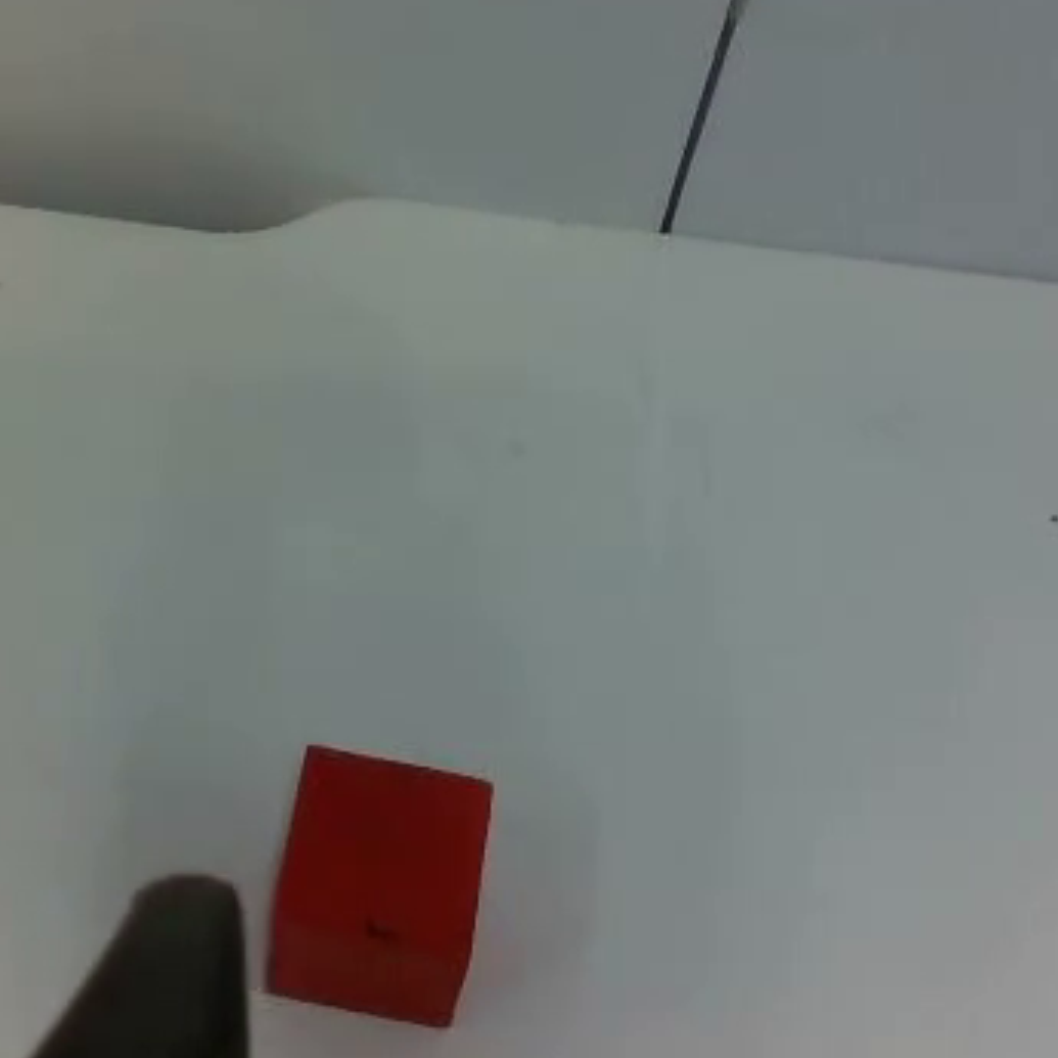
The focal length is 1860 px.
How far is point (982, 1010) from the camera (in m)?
0.51
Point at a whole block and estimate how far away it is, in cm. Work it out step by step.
Location: (384, 884)
Endpoints: (355, 1010), (404, 766)
Size in the image = √((404 - 355)² + (1010 - 766)²) = 249 px
Real size ≈ 6.5 cm
Depth = focal length × real size / size in the image = 1860 × 6.5 / 249 = 48.6 cm
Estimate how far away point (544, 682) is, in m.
0.56
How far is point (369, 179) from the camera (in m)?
0.68
